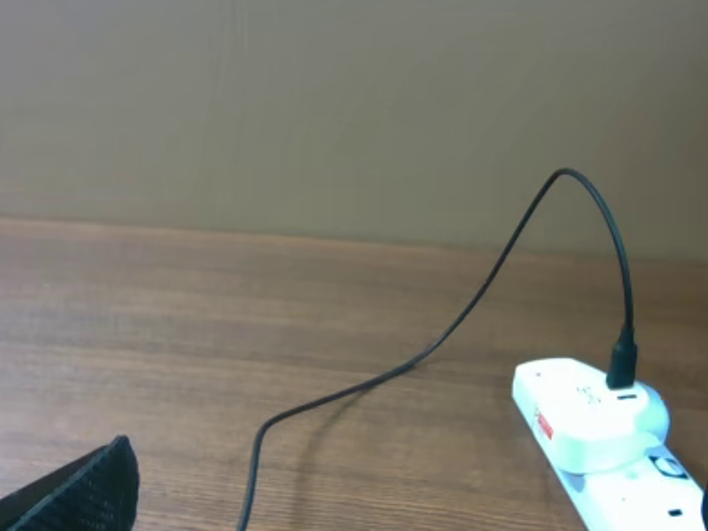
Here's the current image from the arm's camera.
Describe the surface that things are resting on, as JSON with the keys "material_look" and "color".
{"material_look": "wood grain", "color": "brown"}
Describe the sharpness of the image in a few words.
Slightly soft and blurry
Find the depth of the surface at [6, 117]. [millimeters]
653 mm
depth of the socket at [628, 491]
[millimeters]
282 mm
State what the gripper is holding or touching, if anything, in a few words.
Nothing visible
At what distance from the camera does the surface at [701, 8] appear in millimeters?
481 mm
